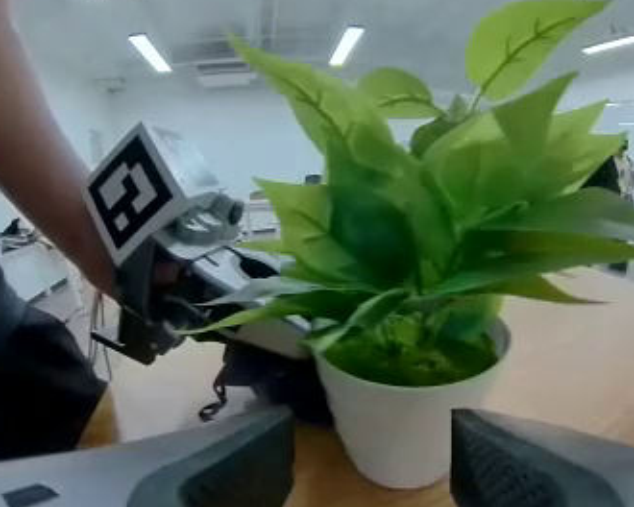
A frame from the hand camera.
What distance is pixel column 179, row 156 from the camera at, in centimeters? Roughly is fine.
Close to 19 centimeters.
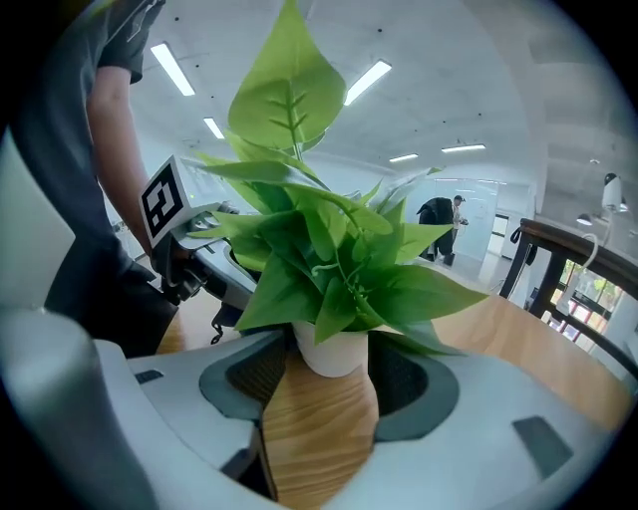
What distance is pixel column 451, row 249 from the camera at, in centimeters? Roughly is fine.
Close to 149 centimeters.
